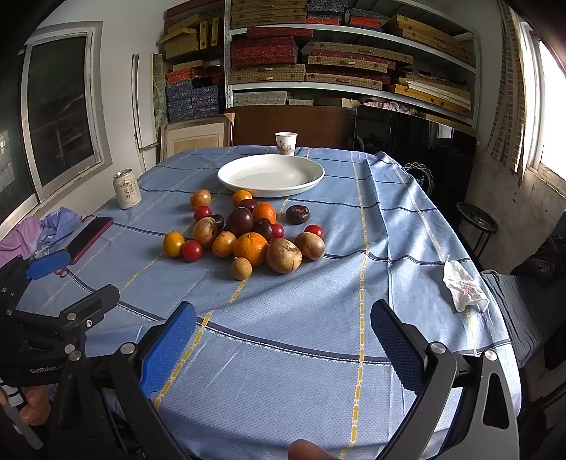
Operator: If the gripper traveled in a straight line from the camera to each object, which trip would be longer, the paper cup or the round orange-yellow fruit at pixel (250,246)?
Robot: The paper cup.
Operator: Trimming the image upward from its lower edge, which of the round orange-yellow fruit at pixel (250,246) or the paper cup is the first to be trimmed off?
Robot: The round orange-yellow fruit.
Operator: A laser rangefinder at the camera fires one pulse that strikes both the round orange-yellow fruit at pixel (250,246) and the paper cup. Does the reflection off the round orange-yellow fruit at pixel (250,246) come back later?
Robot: No.
